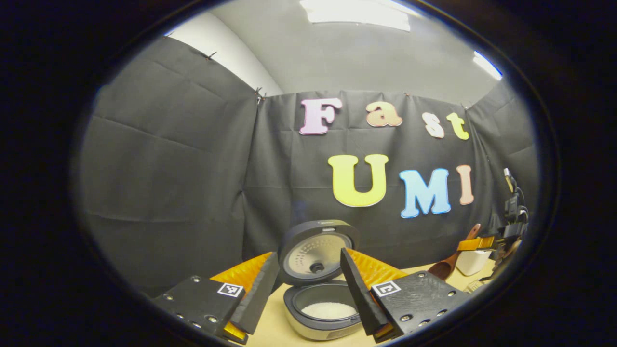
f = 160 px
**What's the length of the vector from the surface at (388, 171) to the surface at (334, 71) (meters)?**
2.398 m

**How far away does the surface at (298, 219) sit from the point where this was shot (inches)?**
35.7 in

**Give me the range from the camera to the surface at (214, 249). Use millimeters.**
640 mm

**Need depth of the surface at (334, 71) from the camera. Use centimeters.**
211.8 cm

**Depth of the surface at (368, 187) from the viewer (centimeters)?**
87.4 cm

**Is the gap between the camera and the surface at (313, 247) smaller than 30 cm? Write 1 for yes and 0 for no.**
0

